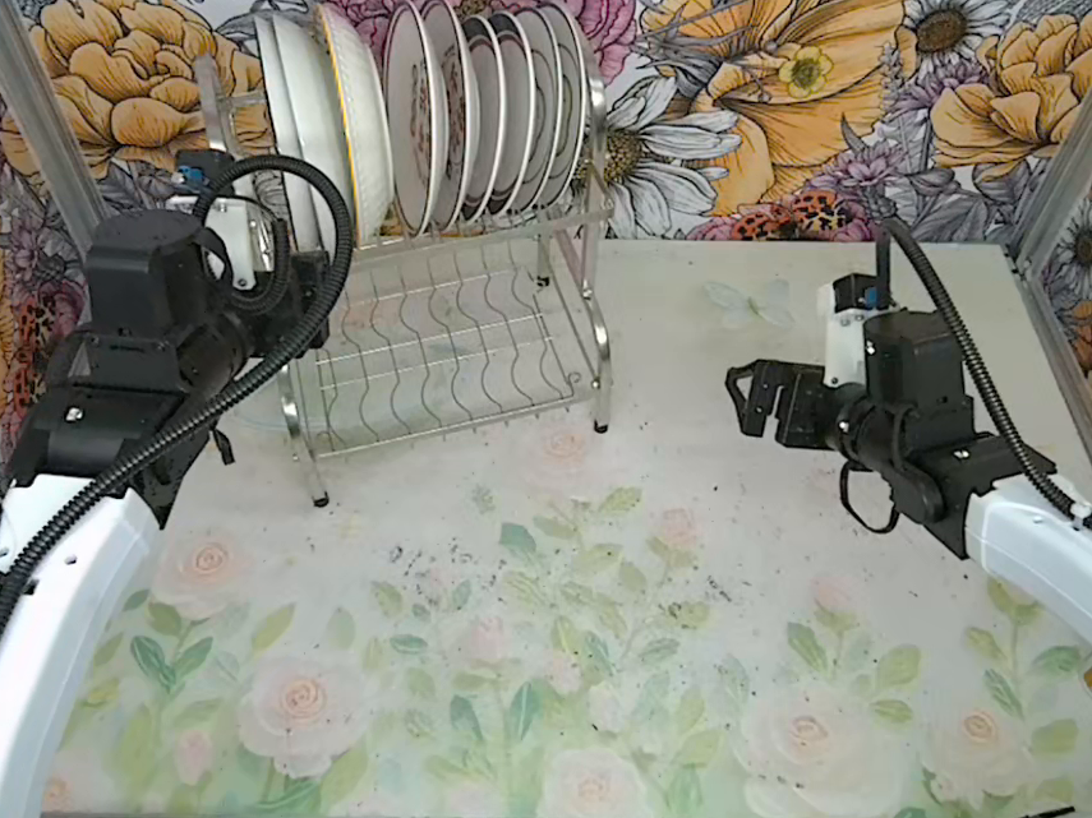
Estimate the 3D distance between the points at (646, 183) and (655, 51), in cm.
18.6
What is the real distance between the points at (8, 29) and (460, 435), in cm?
62.9
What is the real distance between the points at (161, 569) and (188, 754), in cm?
18.8
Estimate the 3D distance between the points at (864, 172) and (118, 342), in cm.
94.5
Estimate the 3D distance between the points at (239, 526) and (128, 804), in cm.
27.0
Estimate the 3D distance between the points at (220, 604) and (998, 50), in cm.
100.4
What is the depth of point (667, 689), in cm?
88.7
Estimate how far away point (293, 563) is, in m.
0.97
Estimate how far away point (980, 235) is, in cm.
128.7
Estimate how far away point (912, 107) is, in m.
1.13
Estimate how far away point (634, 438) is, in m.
1.06
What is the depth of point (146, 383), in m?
0.55
